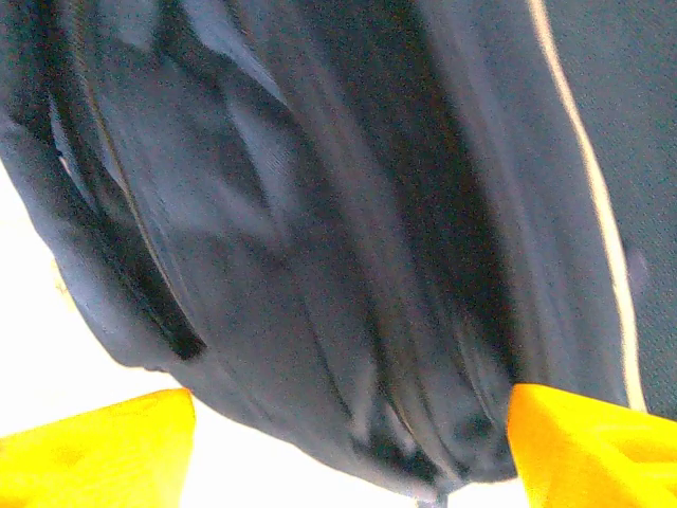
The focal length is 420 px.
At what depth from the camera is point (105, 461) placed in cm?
6.2

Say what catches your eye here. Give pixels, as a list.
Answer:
- bag (317, 212)

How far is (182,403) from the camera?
8.8cm

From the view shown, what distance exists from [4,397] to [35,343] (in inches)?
1.02

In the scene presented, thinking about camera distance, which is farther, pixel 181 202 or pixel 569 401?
pixel 181 202

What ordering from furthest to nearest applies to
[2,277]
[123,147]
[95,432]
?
1. [2,277]
2. [123,147]
3. [95,432]

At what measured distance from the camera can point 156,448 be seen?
77 mm

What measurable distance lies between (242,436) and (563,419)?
0.645 ft

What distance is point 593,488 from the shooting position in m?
0.063

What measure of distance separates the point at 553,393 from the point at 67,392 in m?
0.204

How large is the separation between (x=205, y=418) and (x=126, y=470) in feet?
0.541

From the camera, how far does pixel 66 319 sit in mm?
185

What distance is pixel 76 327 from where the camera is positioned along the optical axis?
18.8 centimetres

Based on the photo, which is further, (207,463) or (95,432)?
(207,463)

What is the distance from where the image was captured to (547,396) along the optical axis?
0.267 ft

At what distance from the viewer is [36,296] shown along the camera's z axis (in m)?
0.180

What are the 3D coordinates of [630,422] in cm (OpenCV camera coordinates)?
(4.9, 2.9, 7.1)

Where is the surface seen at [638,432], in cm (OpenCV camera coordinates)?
(5.0, 3.0, 7.0)
